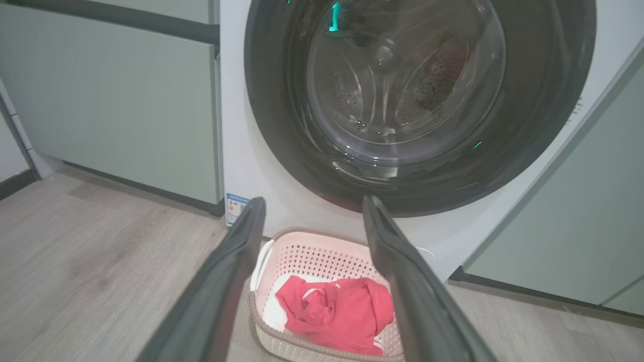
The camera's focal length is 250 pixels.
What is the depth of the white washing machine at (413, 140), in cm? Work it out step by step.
Physical size ≈ 63.7 cm
Opposite edges: (223, 140), (567, 140)
Apparent size = 567 − 223 = 344 px
Distance from the camera = focal length × physical size ÷ apparent size = 250 × 63.7 ÷ 344 = 46.3 cm
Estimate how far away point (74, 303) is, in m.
0.488
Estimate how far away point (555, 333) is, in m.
0.653
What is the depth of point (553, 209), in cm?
49.4
